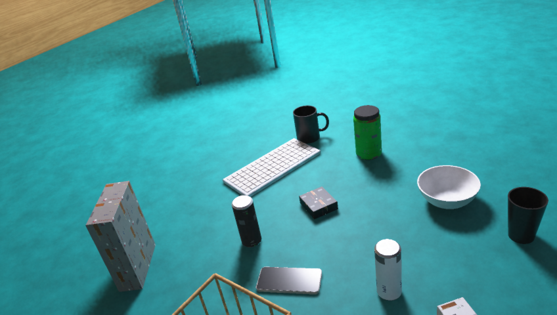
range the cup near (523, 217) to the can near (246, 221) = 0.63 m
the mug near (308, 123) / the keyboard near (270, 167) distance = 0.20 m
depth order the cup near (523, 217) vs the surface at (282, 231) - farther = the surface at (282, 231)
farther from viewpoint the mug near (308, 123) vs the surface at (244, 216) = the mug near (308, 123)
real distance the surface at (392, 151) to the surface at (276, 149) = 0.37 m
